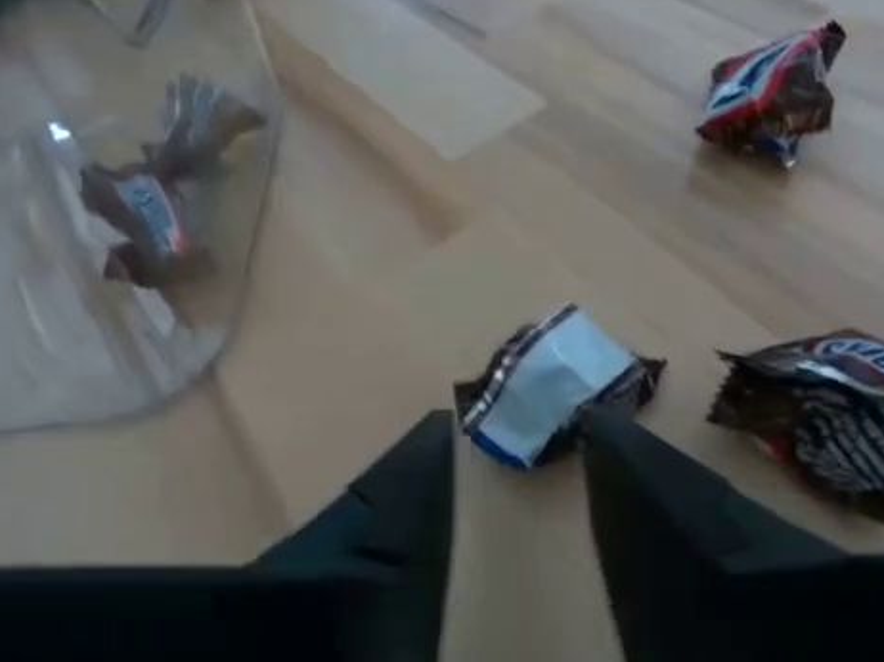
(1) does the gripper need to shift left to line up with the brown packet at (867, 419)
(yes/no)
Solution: no
